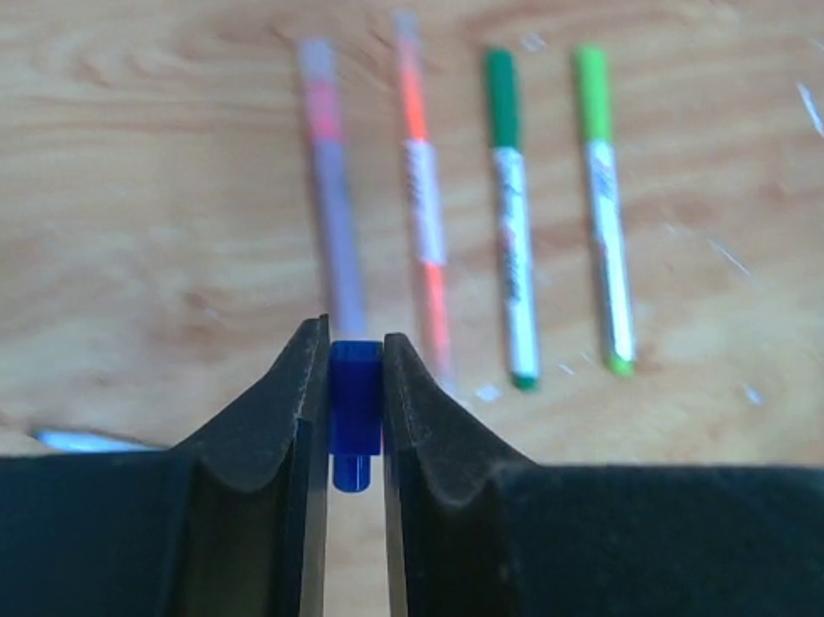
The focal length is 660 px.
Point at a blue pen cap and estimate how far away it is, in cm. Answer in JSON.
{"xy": [356, 371], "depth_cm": 12.7}
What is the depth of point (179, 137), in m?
0.247
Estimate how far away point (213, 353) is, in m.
0.247
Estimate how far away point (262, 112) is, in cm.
25.5
